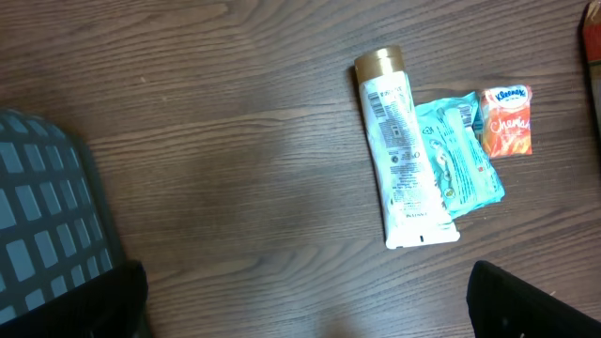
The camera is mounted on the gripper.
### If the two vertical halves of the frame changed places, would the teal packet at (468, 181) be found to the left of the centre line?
yes

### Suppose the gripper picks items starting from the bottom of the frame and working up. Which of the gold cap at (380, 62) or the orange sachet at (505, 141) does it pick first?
the orange sachet

